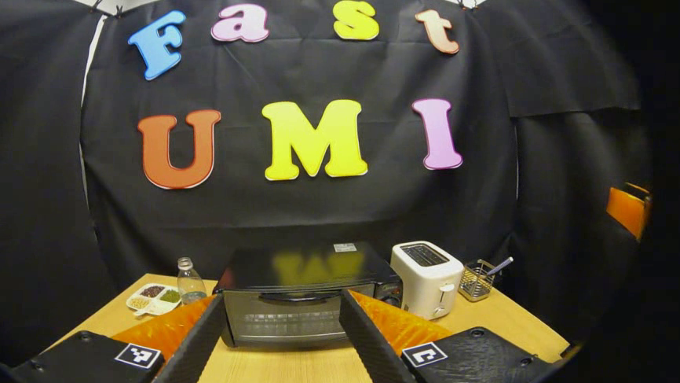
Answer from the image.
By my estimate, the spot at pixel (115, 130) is 0.607 meters from the camera.
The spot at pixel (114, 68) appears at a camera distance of 0.565 meters.
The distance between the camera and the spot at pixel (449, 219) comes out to 0.912 meters.
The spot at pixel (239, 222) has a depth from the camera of 0.766 meters.
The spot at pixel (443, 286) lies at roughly 0.475 meters from the camera.
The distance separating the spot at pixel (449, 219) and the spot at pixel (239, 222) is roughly 0.772 meters.
